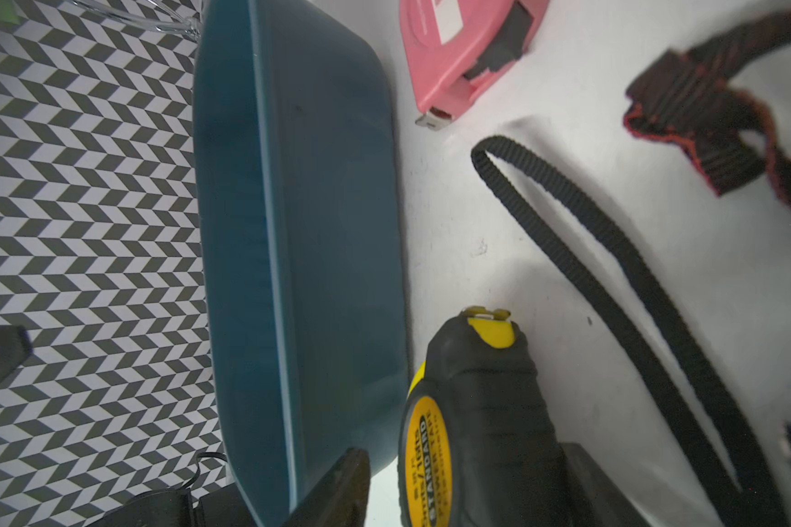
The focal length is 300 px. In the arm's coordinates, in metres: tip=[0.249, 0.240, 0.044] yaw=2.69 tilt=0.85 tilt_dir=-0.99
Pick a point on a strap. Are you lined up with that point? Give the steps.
Strap: at (752, 514)
Going straight down, the gripper lands at: (441, 454)
Error right in the picture ≈ 0.069 m
Error up in the picture ≈ 0.002 m
Picture right, in the arm's axes = (cos(yaw), sin(yaw)) = (cos(2.69), sin(2.69)) = (-0.900, 0.436)
Picture up, in the arm's axes = (-sin(yaw), cos(yaw)) = (-0.436, -0.900)
Move = error right * picture right + error up * picture up = 0.069 * (-0.900, 0.436) + 0.002 * (-0.436, -0.900) = (-0.063, 0.028) m
Goal = tip + move = (0.249, 0.240) + (-0.063, 0.028) = (0.186, 0.268) m
Distance to move = sqrt((-0.063)^2 + 0.028^2) = 0.069 m
Lined up (within 0.02 m)? 0.069 >= 0.02, so no
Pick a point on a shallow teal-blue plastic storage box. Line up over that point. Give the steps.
Shallow teal-blue plastic storage box: at (293, 113)
Going straight down, the gripper lands at: (441, 454)
Error right in the picture ≈ -0.048 m
Error up in the picture ≈ 0.103 m
Picture right, in the arm's axes = (cos(yaw), sin(yaw)) = (cos(2.69), sin(2.69)) = (-0.900, 0.436)
Picture up, in the arm's axes = (-sin(yaw), cos(yaw)) = (-0.436, -0.900)
Move = error right * picture right + error up * picture up = -0.048 * (-0.900, 0.436) + 0.103 * (-0.436, -0.900) = (-0.002, -0.114) m
Goal = tip + move = (0.249, 0.240) + (-0.002, -0.114) = (0.247, 0.126) m
Distance to move = sqrt((-0.002)^2 + (-0.114)^2) = 0.114 m
Lined up already (within 0.02 m)? 0.114 >= 0.02, so no
